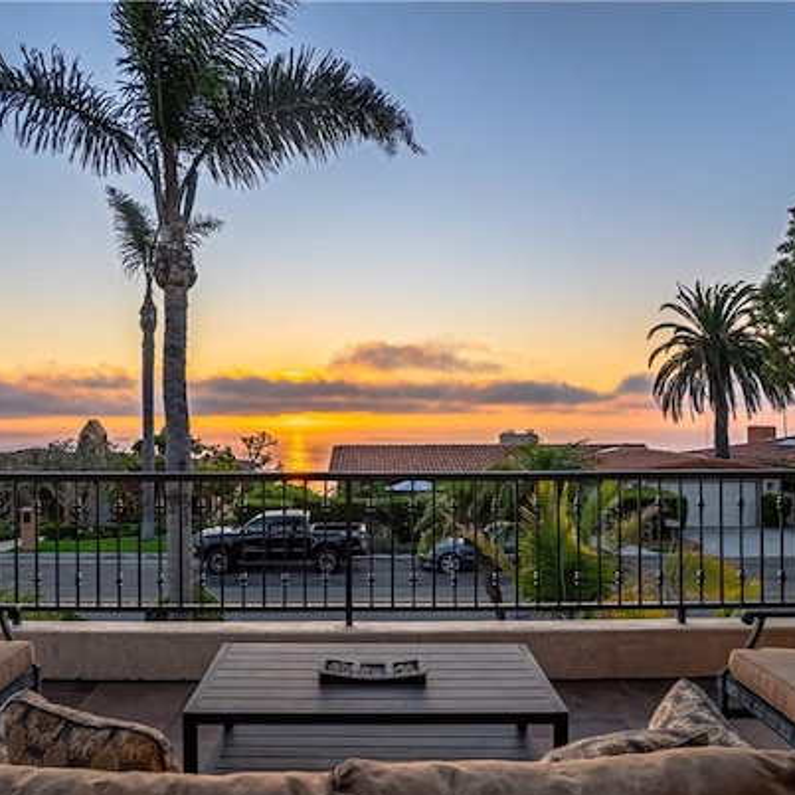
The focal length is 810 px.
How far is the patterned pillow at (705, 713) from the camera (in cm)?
145.8
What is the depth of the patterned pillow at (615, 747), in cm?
121.4
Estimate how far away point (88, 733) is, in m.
1.27
